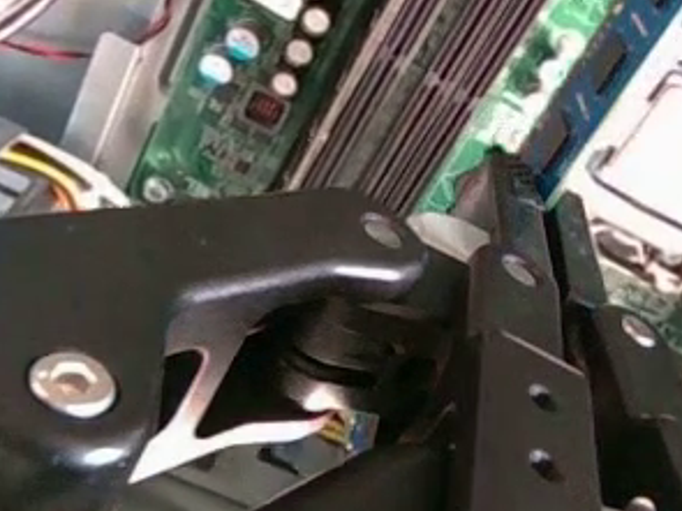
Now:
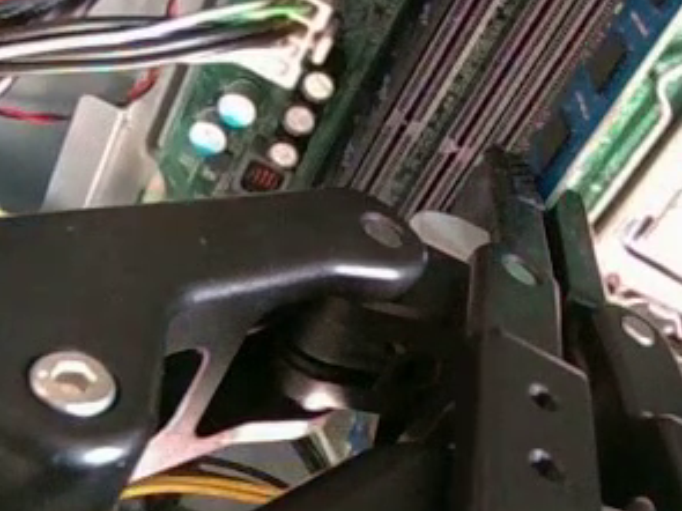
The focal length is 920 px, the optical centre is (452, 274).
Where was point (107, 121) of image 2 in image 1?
[124, 58]
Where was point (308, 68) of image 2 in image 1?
[307, 2]
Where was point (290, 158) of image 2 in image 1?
[290, 87]
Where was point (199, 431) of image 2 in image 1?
on the gripper
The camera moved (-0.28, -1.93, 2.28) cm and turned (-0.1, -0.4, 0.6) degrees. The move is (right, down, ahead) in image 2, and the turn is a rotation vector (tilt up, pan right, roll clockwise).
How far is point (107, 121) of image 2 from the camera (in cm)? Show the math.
In image 1: (124, 58)
Lens distortion: small
With the camera's turn undone = (124, 58) rotated by (0.1, 0.4, -0.6) degrees = (129, 60)
Shift in y = 60 − 121 = -61 px
Pixels from centre = 60 − 274 = -214 px
Depth = (focal length × move down − pixels from centre × move ahead) / shift = (920 × (-1.93) − (-214) × 2.28) / (-61) = (-1775.6 − (-487.92)) / (-61) = -1287.68 / (-61) = 21.1 cm
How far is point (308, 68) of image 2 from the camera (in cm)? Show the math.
In image 1: (307, 2)
Lens distortion: small
With the camera's turn undone = (307, 2) rotated by (0.1, 0.4, -0.6) degrees = (311, 2)
Shift in y = 2 − 68 = -66 px
Pixels from centre = 2 − 274 = -272 px
Depth = (focal length × move down − pixels from centre × move ahead) / shift = (920 × (-1.93) − (-272) × 2.28) / (-66) = (-1775.6 − (-620.16)) / (-66) = -1155.44 / (-66) = 17.5 cm
